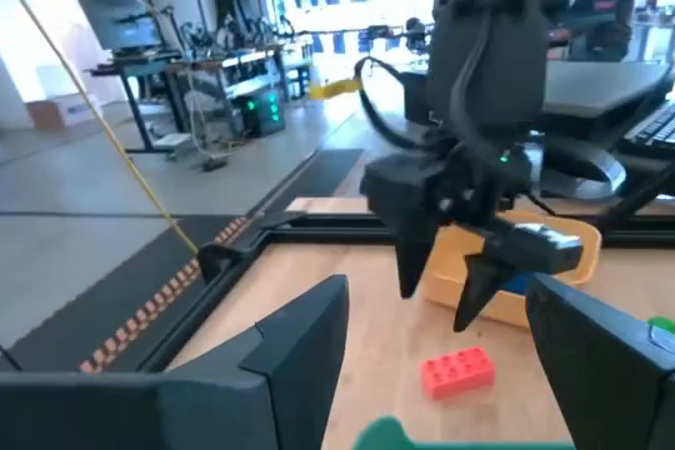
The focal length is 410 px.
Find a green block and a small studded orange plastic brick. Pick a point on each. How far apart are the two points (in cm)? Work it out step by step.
Green block: at (388, 431), depth ≈ 27.1 cm
Small studded orange plastic brick: at (460, 373), depth ≈ 37.9 cm
Offset across the image ≈ 6.5 cm
Depth offset = 37.9 - 27.1 = 10.8 cm
Straight-line distance = sqrt(offset across the image^2 + depth offset^2) = sqrt(6.5^2 + 10.8^2) = 12.6 cm
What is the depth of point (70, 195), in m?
3.321
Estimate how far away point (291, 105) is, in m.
5.591
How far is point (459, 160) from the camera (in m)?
0.257
